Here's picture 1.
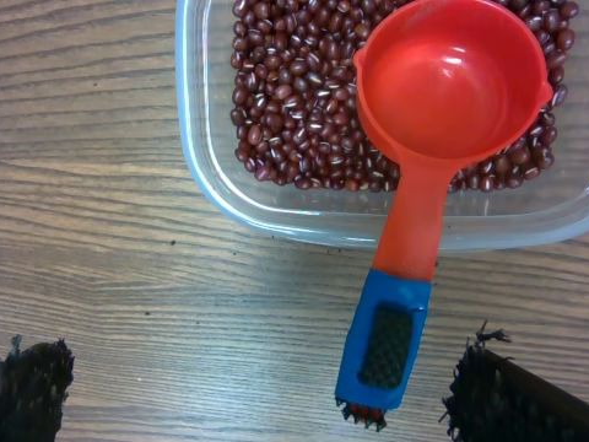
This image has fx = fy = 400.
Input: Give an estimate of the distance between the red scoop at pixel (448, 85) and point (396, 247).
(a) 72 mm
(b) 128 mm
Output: a
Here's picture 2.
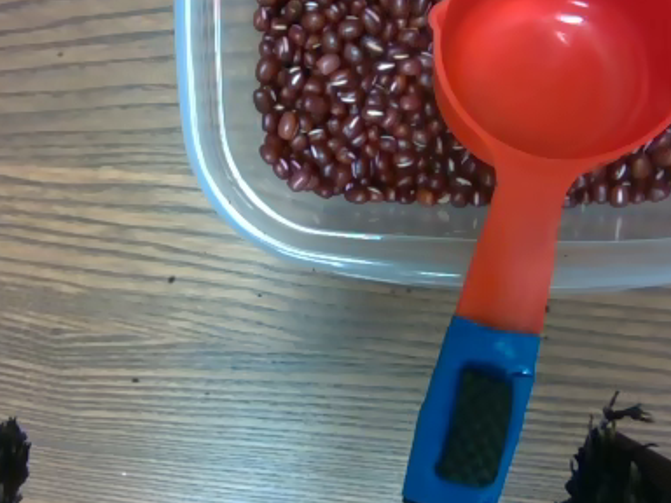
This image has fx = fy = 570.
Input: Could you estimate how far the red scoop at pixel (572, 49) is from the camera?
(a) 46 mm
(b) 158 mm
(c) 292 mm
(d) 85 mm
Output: b
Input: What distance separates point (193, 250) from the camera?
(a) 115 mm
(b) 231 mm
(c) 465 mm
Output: b
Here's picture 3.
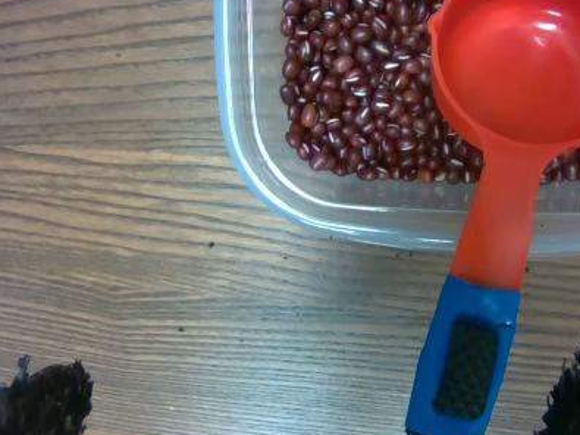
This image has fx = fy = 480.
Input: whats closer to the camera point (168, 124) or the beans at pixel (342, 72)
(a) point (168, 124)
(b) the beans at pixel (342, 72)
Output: b
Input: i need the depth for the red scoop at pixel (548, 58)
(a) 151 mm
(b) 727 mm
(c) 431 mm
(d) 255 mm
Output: a
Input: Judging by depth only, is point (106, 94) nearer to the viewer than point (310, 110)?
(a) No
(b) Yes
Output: a
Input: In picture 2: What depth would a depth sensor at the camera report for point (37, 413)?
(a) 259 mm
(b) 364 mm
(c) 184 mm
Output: a
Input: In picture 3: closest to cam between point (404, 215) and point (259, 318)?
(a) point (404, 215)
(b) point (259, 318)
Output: a
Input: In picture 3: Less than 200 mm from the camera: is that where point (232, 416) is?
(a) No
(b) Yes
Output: a
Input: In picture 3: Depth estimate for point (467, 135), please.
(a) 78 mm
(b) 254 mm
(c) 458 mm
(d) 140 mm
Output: d
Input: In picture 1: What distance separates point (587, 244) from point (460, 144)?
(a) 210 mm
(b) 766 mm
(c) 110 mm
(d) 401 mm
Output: c
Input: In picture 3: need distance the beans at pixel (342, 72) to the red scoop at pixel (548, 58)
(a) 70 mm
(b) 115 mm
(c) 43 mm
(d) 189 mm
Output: a
